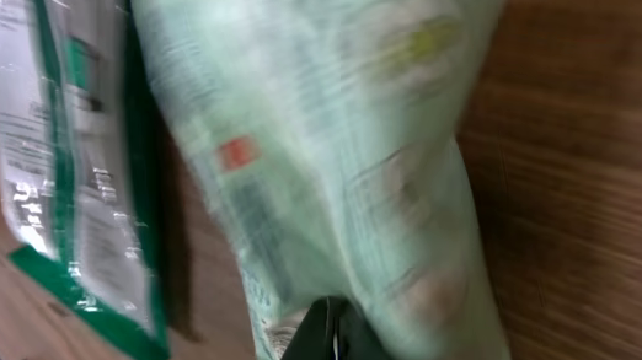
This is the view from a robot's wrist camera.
the spot at (351, 338) depth (from camera) ... 3 inches
the spot at (598, 175) depth (from camera) ... 3 inches
camera depth of the spot at (545, 293) ... 3 inches
camera-nearest of the spot at (600, 171) and the spot at (6, 11) ... the spot at (600, 171)
